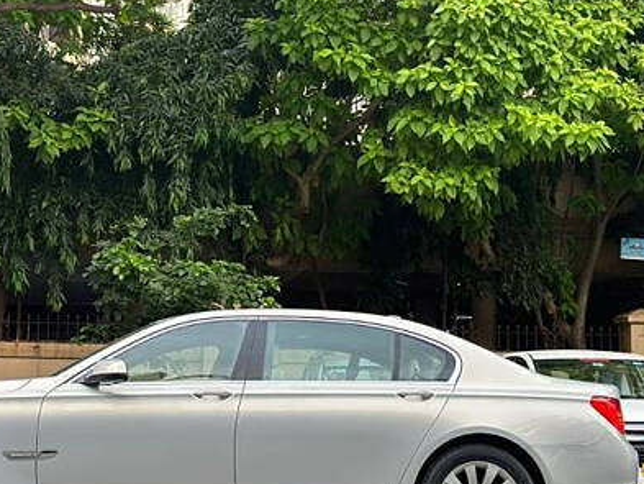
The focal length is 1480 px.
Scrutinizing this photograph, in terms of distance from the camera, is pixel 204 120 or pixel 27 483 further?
pixel 204 120

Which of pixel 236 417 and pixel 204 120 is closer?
pixel 236 417

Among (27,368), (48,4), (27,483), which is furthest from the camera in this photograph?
(27,368)

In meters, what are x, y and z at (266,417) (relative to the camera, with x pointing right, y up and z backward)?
(-0.33, -1.05, -8.81)

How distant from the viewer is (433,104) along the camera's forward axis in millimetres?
18575

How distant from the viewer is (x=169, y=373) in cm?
891

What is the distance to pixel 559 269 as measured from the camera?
22.5 m

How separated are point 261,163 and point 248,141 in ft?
3.03

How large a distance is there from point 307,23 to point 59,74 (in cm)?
360

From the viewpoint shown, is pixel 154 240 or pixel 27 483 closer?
pixel 27 483

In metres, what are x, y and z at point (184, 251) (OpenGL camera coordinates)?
(-1.79, -0.13, -19.14)

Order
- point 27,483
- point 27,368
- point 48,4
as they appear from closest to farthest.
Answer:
point 27,483
point 48,4
point 27,368

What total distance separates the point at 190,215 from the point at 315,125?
208 centimetres

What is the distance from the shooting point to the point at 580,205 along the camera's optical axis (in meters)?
22.6

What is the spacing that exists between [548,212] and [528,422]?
13565 millimetres

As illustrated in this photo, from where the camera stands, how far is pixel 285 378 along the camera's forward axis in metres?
9.00

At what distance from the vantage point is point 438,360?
30.3 feet

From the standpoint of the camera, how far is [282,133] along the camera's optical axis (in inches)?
770

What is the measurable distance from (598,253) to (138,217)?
833cm

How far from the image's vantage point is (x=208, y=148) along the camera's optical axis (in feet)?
65.8

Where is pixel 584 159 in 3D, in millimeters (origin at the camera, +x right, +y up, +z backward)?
(3585, 1122, -20429)

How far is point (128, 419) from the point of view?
870cm

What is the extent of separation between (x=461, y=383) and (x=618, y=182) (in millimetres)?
13711
